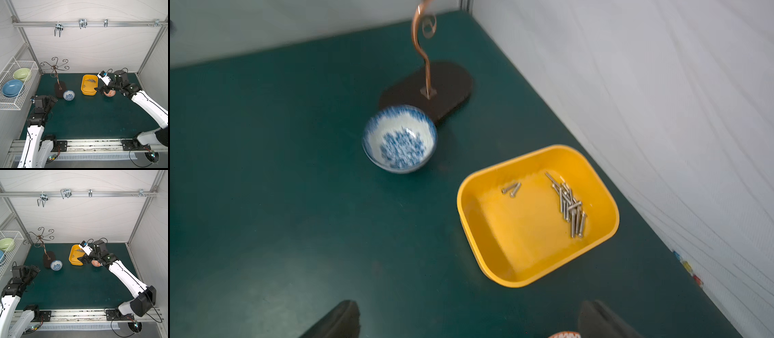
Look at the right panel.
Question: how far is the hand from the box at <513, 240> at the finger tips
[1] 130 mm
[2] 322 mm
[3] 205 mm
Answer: [2]

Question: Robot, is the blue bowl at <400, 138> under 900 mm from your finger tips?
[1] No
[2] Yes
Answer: [2]

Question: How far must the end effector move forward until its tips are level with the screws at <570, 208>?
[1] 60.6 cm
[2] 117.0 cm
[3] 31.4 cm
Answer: [3]

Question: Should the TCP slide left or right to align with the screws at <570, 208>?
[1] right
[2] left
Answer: [1]

